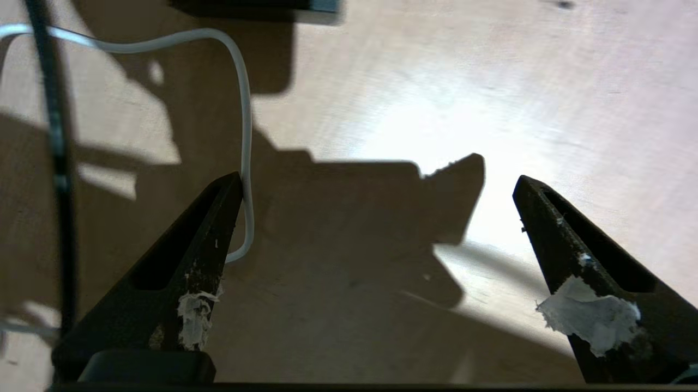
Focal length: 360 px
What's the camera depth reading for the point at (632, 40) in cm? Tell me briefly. 14.7 centimetres or so.
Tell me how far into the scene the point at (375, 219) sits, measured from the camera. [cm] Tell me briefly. I'd say 16.2 centimetres.
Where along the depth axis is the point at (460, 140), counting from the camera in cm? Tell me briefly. Close to 15.4 centimetres.
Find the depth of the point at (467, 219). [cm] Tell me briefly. Roughly 16.2 centimetres.
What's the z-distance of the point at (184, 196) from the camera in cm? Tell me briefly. That's 15.6 centimetres.
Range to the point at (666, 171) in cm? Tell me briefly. Maybe 15.9 centimetres.
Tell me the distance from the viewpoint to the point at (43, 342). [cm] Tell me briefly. 17.2 centimetres or so.
